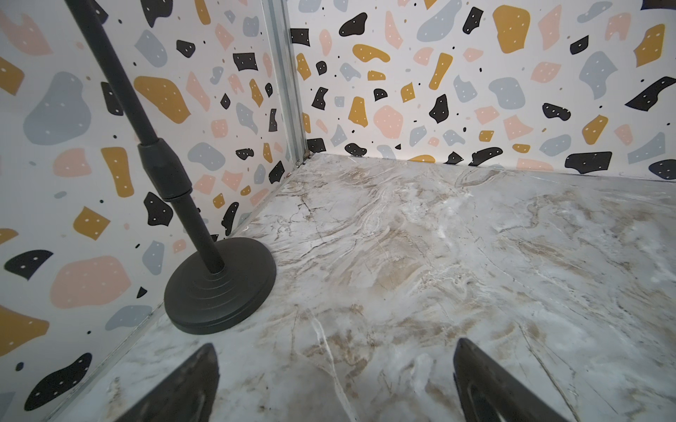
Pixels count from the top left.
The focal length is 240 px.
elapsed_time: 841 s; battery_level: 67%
For this photo, is the spot at x=441, y=378 or the black stand near x=219, y=289 closer to the camera?
The spot at x=441, y=378

what is distance of the spot at x=354, y=240 to the camera
30 cm

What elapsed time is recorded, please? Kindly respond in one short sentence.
The recorded elapsed time is 841 seconds.

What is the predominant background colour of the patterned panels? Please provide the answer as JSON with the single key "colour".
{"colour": "white"}

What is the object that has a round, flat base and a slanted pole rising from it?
A pole stand

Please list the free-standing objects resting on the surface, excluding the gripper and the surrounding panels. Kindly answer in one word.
Stand

